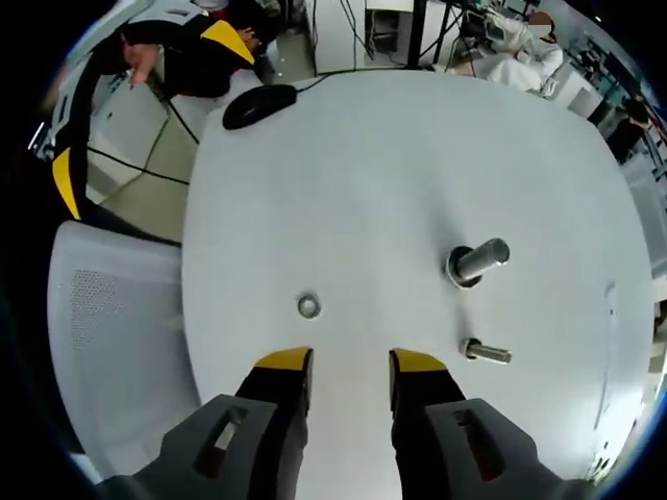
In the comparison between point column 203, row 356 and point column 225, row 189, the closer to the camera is point column 203, row 356.
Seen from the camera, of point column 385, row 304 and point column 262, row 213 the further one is point column 262, row 213.
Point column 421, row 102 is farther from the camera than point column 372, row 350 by 7 cm.
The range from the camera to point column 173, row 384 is 16 cm.
